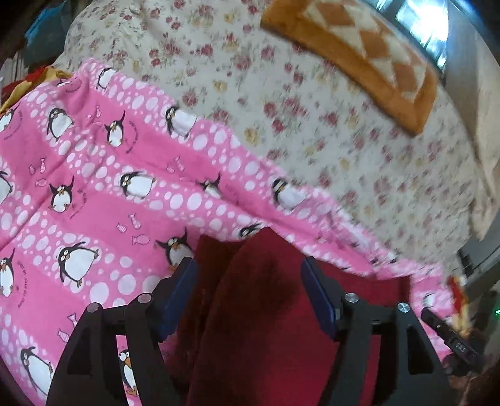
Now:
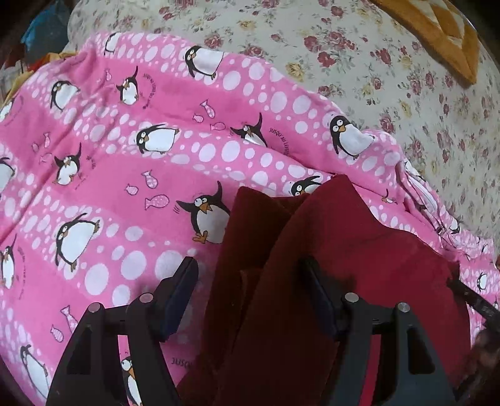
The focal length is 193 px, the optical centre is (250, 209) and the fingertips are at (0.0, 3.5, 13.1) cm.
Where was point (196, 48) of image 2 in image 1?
[175, 108]
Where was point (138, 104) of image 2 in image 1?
[122, 148]
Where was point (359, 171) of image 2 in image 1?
[295, 219]
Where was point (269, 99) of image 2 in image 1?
[227, 161]
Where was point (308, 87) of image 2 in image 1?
[259, 152]
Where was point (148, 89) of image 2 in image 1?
[132, 136]
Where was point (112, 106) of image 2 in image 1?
[100, 146]
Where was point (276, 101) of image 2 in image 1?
[232, 164]
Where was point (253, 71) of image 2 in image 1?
[218, 136]
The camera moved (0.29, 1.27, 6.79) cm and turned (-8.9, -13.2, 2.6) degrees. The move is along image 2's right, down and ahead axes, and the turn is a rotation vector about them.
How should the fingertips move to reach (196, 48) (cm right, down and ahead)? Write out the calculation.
Same point in image 1: (175, 108)
Lens distortion: too large to triangulate
Estimated depth ≈ 16.3 cm
Right of the camera ≈ -6.4 cm
Down from the camera ≈ -19.2 cm
Offset = (right, down, depth) − fingertips = (-6.4, -19.2, 16.3) − (0.0, 3.5, 13.1) = (-6.4, -22.7, 3.2) cm
Would the fingertips close on that exact spot? no
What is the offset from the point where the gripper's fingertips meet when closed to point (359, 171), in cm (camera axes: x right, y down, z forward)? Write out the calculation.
Same point in image 1: (295, 219)
Lens distortion: too large to triangulate
Estimated depth ≈ 20.4 cm
Right of the camera ≈ 13.3 cm
Down from the camera ≈ -4.6 cm
Offset = (right, down, depth) − fingertips = (13.3, -4.6, 20.4) − (0.0, 3.5, 13.1) = (13.3, -8.1, 7.3) cm
Would the fingertips close on that exact spot? no
